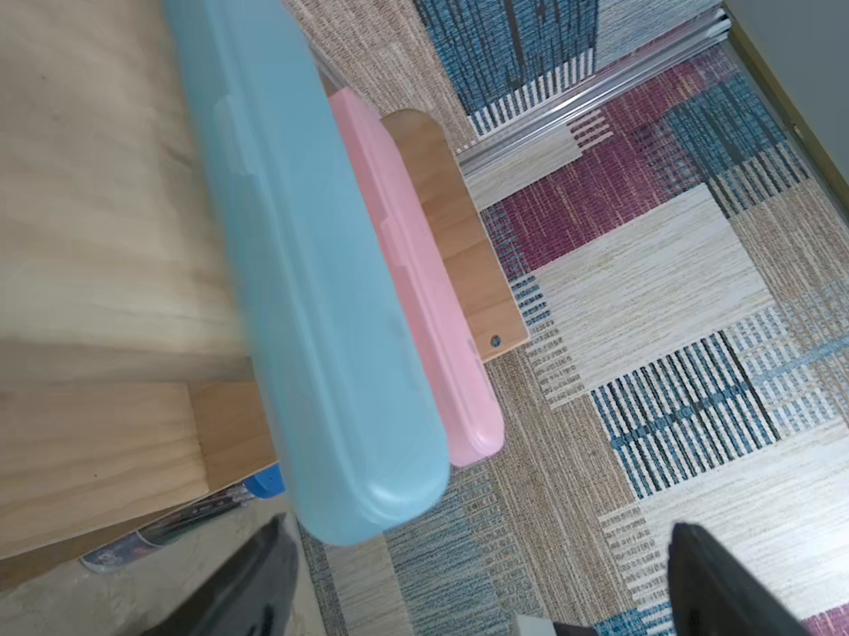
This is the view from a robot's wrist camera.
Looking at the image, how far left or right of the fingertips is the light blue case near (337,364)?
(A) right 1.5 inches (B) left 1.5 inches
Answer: B
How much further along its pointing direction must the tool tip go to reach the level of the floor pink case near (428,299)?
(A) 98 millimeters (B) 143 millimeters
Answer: B
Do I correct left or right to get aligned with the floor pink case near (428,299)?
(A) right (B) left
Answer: B
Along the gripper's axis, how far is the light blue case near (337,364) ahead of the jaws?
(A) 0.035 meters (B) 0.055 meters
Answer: A
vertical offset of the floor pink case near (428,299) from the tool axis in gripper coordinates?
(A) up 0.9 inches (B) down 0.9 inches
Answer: B
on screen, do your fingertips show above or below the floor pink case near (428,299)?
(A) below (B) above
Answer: A
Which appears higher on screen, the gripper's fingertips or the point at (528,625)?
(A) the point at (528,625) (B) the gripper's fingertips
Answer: B
